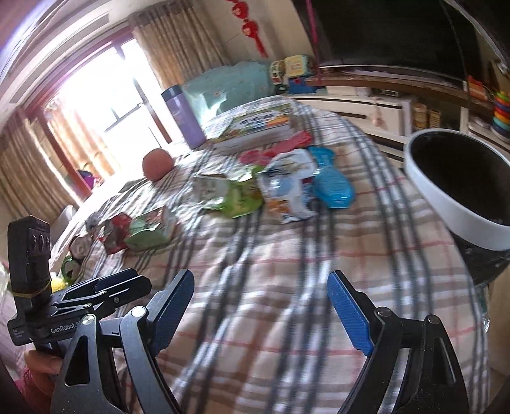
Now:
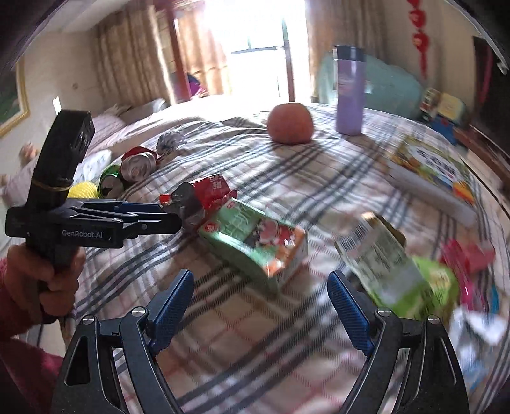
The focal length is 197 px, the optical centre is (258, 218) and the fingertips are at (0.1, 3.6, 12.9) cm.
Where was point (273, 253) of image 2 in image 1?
[156, 223]
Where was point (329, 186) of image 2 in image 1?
[186, 183]
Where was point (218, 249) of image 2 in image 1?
[137, 244]
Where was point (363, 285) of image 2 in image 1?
[205, 208]
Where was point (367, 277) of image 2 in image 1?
[207, 203]
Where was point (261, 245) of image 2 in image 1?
[150, 224]
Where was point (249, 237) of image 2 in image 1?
[145, 225]
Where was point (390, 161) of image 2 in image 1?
[215, 143]
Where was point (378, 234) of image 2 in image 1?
[200, 182]
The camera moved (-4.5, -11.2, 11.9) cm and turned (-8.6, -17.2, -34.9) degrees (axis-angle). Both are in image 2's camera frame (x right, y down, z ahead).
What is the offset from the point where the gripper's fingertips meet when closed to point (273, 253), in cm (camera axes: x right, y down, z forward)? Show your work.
Match in image 1: (156, 223)
Lens distortion: too large to triangulate
Depth ≈ 13.3 cm
Right of the camera = (x - centre x) · depth / focal length = (273 - 258) · 13.3 / 197 = 1.0 cm
Down from the camera = (y - centre y) · depth / focal length = (253 - 218) · 13.3 / 197 = 2.4 cm
From the fingertips = (right, down, depth) - fingertips = (1.0, 2.4, 13.3) - (0.1, 3.6, 12.9) = (0.9, -1.2, 0.4) cm
Would the fingertips close on that exact spot? maybe
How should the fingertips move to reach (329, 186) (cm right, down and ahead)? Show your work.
Match in image 1: (186, 183)
Lens distortion: too large to triangulate
Depth ≈ 22.2 cm
Right of the camera ≈ 8.4 cm
Down from the camera ≈ -3.8 cm
From the fingertips = (right, down, depth) - fingertips = (8.4, -3.8, 22.2) - (0.1, 3.6, 12.9) = (8.3, -7.4, 9.3) cm
Would the fingertips close on that exact spot? no
